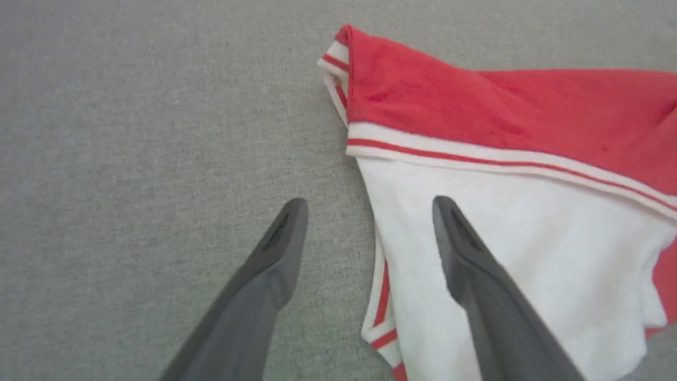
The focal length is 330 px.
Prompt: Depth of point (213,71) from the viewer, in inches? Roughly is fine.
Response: 8 in

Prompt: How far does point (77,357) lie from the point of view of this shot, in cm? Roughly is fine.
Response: 13 cm

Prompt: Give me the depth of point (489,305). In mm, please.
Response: 68 mm

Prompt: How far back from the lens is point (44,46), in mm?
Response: 217 mm

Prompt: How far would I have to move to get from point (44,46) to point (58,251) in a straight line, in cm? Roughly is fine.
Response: 16 cm

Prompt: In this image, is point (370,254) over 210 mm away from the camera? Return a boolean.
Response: False

